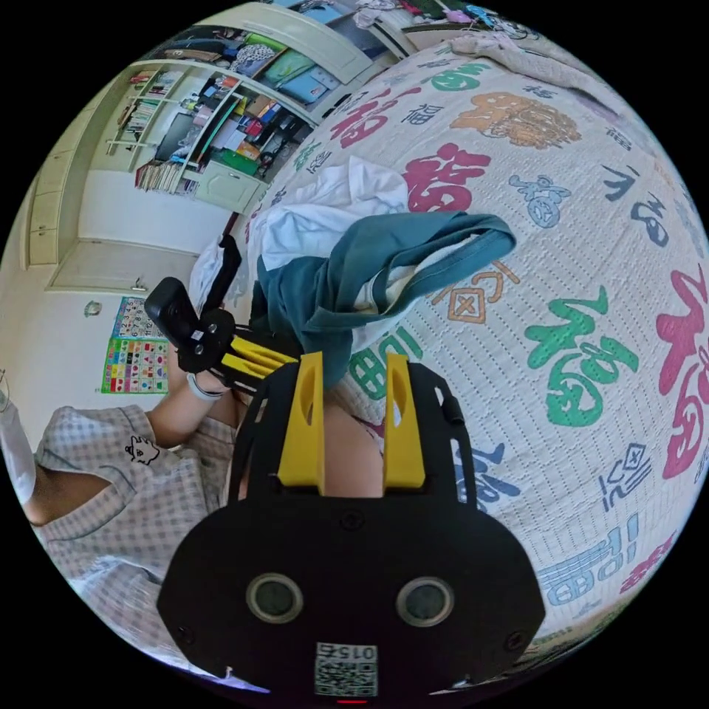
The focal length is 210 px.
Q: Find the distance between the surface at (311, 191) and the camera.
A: About 0.349 m
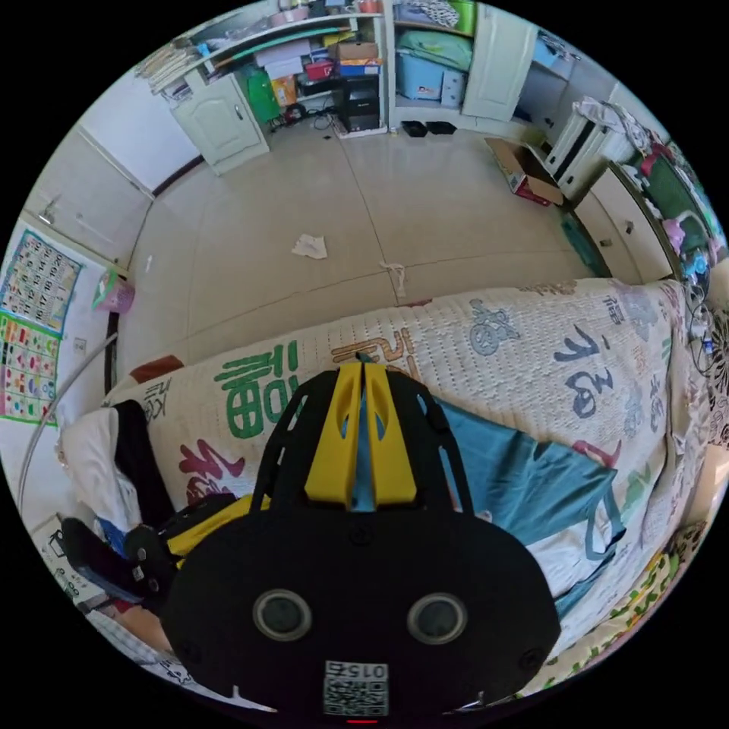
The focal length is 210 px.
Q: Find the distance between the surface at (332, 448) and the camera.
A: About 0.072 m
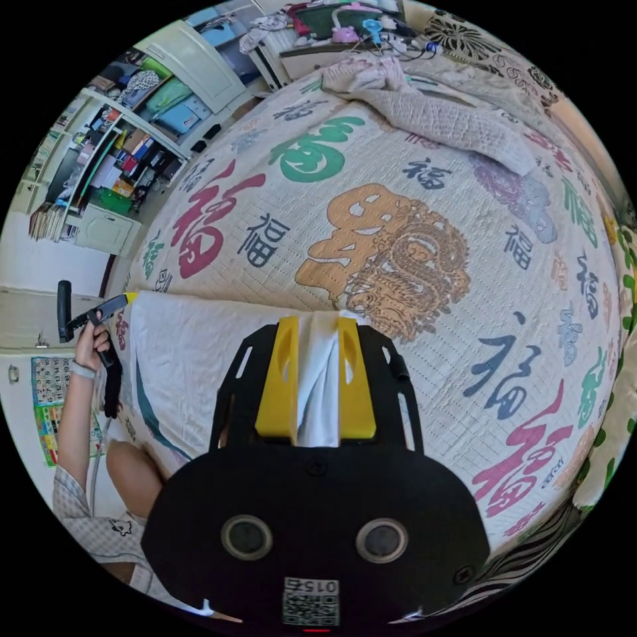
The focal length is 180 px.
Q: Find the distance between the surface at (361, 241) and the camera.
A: About 0.208 m
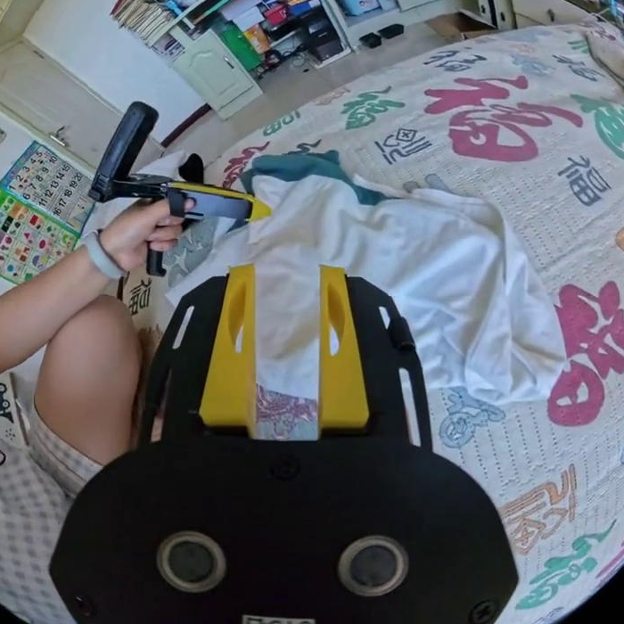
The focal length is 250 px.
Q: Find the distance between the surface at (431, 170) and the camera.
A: About 0.265 m
